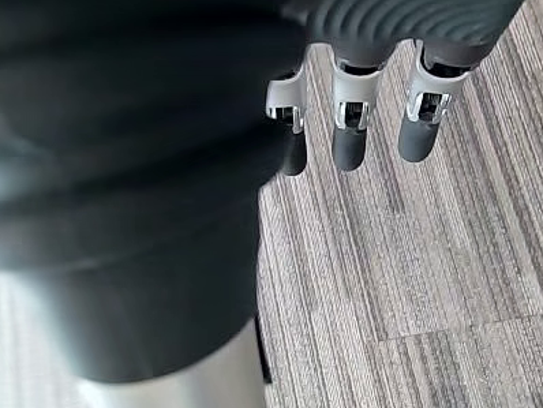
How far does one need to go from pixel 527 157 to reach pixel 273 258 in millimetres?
431

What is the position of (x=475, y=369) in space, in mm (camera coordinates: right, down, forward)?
(281, 228, 545)

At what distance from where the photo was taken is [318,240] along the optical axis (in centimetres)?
68.3

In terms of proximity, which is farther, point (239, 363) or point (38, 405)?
point (38, 405)

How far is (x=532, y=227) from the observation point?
52.3 cm

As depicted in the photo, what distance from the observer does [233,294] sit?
64 mm

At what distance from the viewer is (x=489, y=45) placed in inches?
4.13

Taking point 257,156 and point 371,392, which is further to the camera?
point 371,392

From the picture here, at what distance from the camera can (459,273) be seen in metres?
0.563

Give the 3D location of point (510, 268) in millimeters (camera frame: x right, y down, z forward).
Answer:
(327, 88, 532)

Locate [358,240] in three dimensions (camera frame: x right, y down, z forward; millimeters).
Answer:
(138, 59, 645)

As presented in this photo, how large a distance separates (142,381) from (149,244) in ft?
0.068

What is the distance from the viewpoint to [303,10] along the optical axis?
0.207 ft

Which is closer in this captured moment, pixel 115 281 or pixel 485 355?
pixel 115 281

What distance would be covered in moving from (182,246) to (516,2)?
79 millimetres

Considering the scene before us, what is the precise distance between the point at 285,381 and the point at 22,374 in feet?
2.568

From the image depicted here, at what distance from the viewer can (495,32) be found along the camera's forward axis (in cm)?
8.6

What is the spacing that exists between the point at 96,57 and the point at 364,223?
620 mm

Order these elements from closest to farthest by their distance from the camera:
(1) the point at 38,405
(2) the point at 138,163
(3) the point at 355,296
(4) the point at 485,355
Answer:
(2) the point at 138,163, (4) the point at 485,355, (3) the point at 355,296, (1) the point at 38,405

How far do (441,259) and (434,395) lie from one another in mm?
191

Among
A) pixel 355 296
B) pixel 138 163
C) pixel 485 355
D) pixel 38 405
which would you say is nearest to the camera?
pixel 138 163

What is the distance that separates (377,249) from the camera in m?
0.626

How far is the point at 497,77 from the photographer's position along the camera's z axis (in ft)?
1.841
